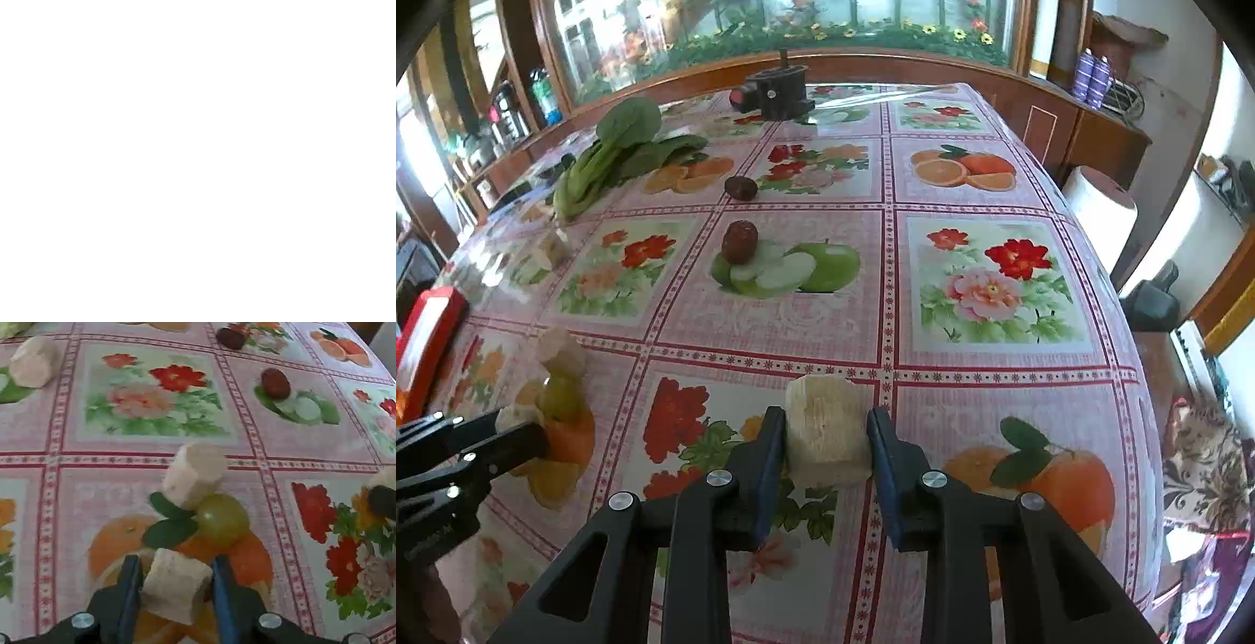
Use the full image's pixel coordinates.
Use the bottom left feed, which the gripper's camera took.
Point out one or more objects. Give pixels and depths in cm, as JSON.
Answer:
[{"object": "green grape", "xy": [221, 519], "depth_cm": 13.5}, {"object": "pale cut chunk", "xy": [176, 592], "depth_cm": 10.8}]

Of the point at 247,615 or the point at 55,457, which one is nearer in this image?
the point at 247,615

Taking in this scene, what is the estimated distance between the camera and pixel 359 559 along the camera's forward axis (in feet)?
0.543

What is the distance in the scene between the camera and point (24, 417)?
0.152m

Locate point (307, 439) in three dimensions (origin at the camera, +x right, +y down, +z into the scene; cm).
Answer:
(8.1, -3.2, 21.0)

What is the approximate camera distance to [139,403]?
0.182m

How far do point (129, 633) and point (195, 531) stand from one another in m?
0.070

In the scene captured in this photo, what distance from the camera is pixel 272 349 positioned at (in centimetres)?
27.9

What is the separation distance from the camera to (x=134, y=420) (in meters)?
0.173

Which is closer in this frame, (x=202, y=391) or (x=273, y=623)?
(x=273, y=623)

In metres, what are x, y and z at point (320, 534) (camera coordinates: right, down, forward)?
(0.074, 0.030, 0.167)

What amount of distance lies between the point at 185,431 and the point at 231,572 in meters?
0.099

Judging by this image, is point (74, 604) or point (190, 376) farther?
point (190, 376)

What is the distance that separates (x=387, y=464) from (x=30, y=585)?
0.898ft

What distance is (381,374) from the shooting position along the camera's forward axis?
1.035 ft

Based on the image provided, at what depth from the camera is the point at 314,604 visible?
142mm

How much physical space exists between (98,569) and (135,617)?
3.7 centimetres

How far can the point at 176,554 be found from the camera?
11.4cm
